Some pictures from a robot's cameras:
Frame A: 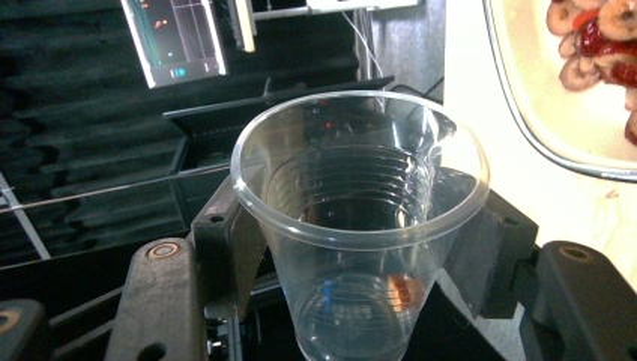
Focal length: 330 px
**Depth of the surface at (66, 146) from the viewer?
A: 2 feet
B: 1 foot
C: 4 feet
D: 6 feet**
D

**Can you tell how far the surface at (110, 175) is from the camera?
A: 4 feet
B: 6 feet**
B

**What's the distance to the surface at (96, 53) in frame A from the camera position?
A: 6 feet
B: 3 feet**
A

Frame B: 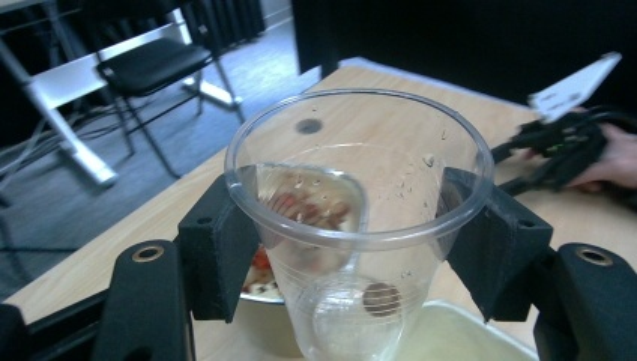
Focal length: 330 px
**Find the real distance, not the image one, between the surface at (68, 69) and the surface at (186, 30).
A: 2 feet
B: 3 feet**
A

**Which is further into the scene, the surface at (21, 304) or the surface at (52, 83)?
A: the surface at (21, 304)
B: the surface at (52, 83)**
B

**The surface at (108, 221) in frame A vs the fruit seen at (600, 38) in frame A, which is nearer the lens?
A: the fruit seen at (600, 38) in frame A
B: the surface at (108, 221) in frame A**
A

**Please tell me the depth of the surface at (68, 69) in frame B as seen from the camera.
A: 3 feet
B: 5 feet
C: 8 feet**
B

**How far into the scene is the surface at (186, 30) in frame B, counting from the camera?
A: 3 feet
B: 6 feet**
B

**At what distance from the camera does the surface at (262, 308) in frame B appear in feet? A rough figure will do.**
1 foot

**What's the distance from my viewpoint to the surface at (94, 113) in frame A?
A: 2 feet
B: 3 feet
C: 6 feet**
C

